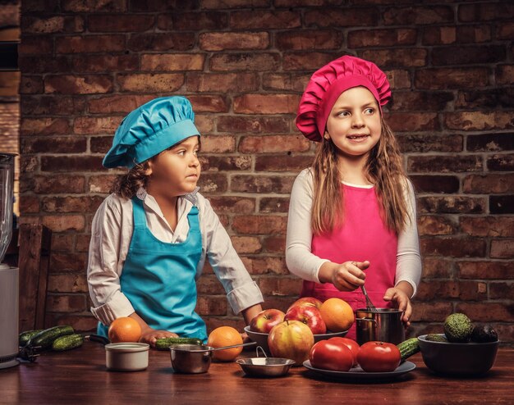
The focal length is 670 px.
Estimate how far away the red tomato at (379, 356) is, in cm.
129.9
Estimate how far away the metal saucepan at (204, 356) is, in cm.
139.7
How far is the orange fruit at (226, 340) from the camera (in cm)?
152.4
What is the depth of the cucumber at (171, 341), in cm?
164.9
